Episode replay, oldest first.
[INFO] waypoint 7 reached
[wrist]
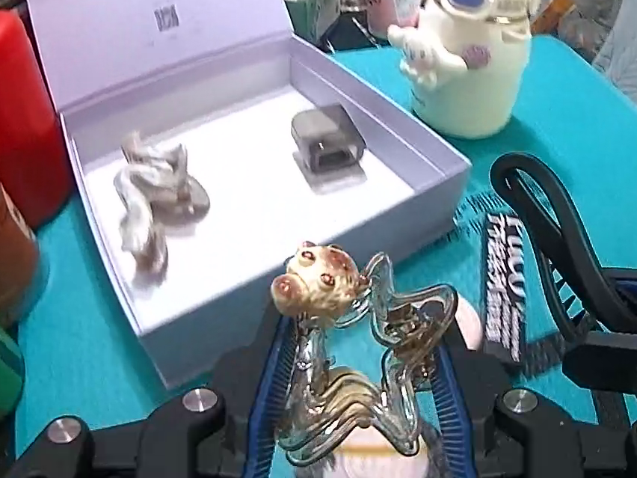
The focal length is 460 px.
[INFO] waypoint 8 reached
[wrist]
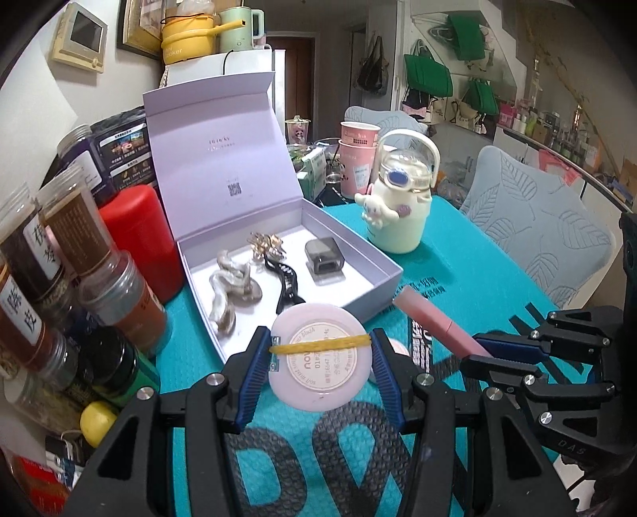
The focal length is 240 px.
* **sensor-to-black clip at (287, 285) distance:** 31 centimetres.
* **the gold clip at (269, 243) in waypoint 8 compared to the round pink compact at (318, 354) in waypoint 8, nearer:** The round pink compact.
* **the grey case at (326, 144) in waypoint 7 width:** 4 centimetres.
